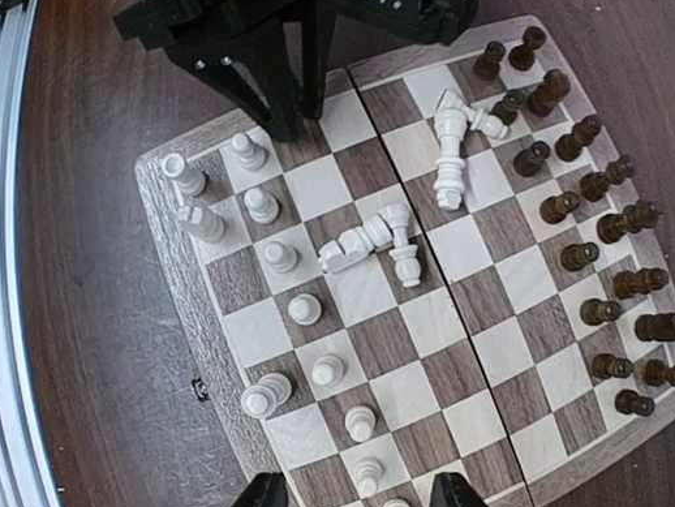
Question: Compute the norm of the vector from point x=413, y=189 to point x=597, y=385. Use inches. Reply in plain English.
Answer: The Euclidean distance from point x=413, y=189 to point x=597, y=385 measures 6.2 in.

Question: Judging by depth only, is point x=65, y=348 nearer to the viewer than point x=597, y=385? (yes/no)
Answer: no

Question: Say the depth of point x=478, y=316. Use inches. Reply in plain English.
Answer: The range from the camera to point x=478, y=316 is 9.0 in.

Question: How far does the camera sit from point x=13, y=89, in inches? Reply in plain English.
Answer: Along the camera's viewing axis, point x=13, y=89 is 11.5 in out.

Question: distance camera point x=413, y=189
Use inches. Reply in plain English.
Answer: The distance from the camera to point x=413, y=189 is 9.4 in.

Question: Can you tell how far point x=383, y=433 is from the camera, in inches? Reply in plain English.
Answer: The distance between the lens and point x=383, y=433 is 8.7 in.

